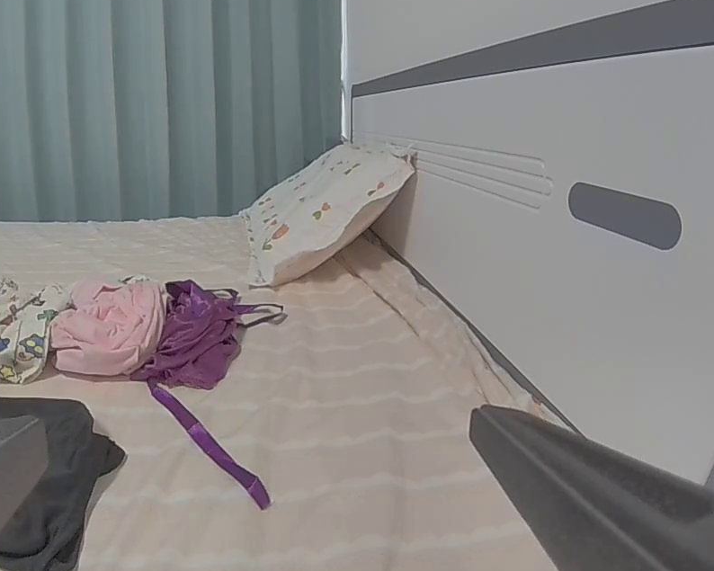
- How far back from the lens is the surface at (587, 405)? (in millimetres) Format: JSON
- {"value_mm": 497}
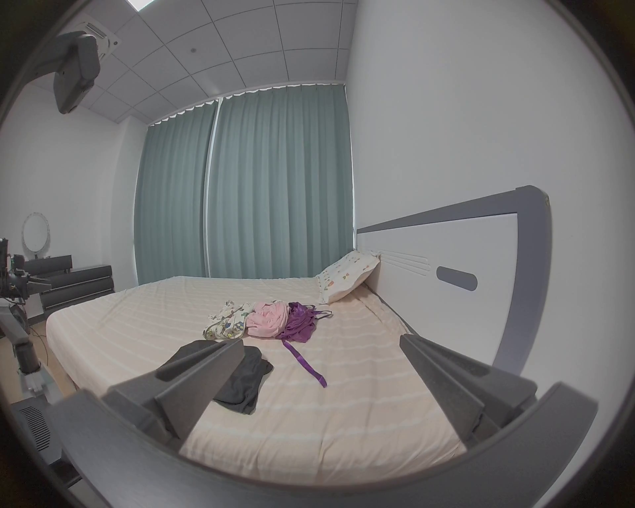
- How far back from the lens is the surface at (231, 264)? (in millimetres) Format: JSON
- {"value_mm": 1959}
